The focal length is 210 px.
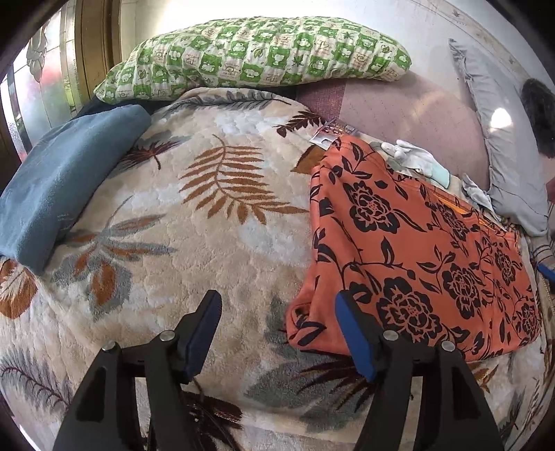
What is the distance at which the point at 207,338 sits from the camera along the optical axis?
3.41 inches

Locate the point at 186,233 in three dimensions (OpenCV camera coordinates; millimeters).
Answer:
(-90, -6, 199)

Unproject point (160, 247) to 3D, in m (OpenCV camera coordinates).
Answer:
(-0.114, 0.008, 0.187)

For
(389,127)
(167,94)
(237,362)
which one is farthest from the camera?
(389,127)

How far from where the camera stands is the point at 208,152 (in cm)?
27.2

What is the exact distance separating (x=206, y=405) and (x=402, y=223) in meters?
0.255

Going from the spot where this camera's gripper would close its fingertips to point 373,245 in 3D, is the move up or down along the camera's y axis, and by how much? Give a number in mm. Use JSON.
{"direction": "up", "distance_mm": 28}

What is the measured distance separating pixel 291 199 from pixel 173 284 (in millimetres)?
159

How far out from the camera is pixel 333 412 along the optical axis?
0.392 ft

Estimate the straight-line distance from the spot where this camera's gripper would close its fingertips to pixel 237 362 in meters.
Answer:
0.067

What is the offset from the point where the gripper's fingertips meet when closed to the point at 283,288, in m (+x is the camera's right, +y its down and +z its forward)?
(0.006, 0.007, 0.049)

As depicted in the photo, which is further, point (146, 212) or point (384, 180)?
point (384, 180)

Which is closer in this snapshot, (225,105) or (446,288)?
(446,288)

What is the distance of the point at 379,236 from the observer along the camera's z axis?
0.195 meters

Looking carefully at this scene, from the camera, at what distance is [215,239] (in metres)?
0.201

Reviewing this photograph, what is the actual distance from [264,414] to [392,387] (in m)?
0.114

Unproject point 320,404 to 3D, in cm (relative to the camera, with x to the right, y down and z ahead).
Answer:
(3.3, 12.6, 12.4)

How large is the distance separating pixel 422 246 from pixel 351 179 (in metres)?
0.113

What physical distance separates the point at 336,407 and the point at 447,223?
271mm

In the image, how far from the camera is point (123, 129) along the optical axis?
240mm

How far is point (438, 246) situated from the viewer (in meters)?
0.198

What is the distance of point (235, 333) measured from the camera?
0.155 meters

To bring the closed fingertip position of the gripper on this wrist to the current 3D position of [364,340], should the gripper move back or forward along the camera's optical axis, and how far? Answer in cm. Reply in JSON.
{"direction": "back", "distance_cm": 5.7}

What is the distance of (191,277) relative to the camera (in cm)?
17.5

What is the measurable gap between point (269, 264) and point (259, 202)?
0.252ft

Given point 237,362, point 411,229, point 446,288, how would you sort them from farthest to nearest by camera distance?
point 411,229 → point 446,288 → point 237,362
